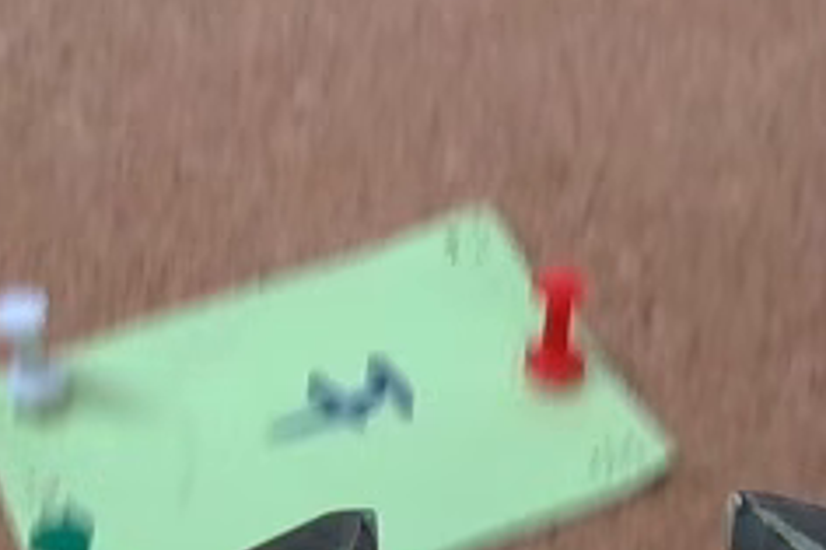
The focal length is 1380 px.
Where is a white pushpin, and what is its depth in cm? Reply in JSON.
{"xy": [15, 317], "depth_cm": 16.5}
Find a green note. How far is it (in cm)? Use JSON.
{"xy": [197, 443], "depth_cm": 17.1}
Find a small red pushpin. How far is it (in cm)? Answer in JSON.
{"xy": [554, 362], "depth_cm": 17.6}
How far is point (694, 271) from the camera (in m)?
0.193
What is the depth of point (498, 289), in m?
0.189
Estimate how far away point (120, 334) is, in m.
0.182
